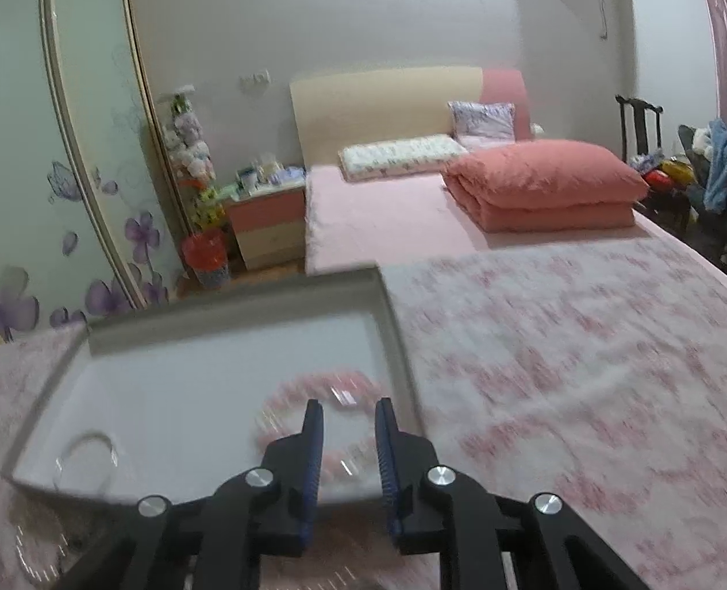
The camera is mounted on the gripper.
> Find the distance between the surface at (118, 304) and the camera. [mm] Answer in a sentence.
Looking through the camera, the surface at (118, 304) is about 1341 mm away.
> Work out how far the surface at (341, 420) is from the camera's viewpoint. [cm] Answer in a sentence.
The z-distance from the camera to the surface at (341, 420) is 21.0 cm.
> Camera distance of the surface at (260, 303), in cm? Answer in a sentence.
In this image, the depth of the surface at (260, 303) is roughly 30.8 cm.
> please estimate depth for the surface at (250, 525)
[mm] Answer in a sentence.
The range from the camera to the surface at (250, 525) is 56 mm.
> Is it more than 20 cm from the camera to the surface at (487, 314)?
Yep.
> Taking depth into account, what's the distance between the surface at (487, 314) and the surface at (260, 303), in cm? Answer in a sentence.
Measured in 3D, the distance from the surface at (487, 314) to the surface at (260, 303) is 19.8 cm.
